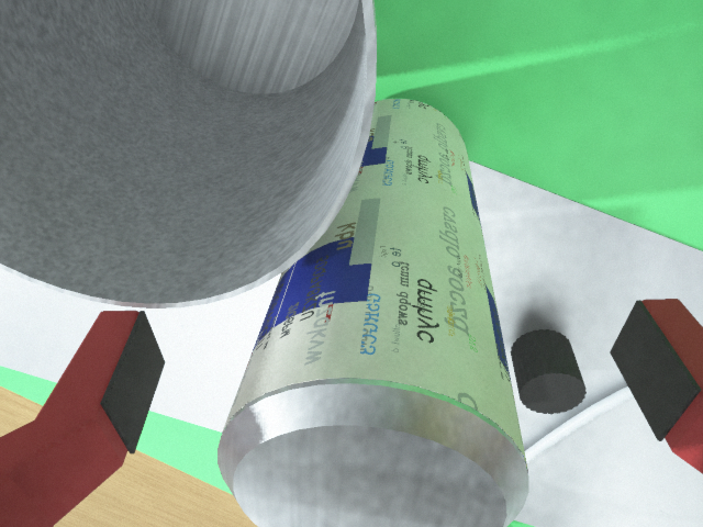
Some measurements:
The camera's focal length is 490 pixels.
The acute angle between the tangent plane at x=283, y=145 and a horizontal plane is 83 deg.
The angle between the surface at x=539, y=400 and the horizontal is 0 deg.
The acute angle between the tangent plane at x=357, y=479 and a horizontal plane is 0 deg.
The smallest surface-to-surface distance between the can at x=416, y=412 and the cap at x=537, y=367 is 3.1 inches.
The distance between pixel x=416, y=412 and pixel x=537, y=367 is 6.5 inches.
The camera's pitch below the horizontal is 53 deg.
